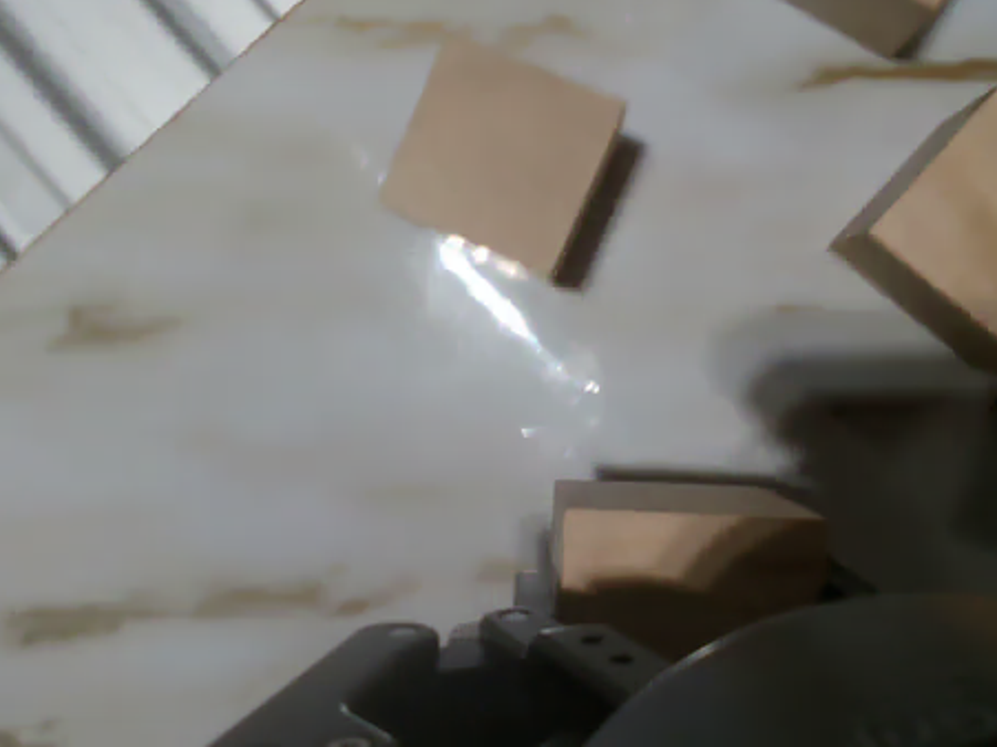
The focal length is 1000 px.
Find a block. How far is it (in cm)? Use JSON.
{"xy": [509, 138], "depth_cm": 24.6}
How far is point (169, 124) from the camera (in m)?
0.308
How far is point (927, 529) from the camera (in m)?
0.288
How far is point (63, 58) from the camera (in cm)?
31.2
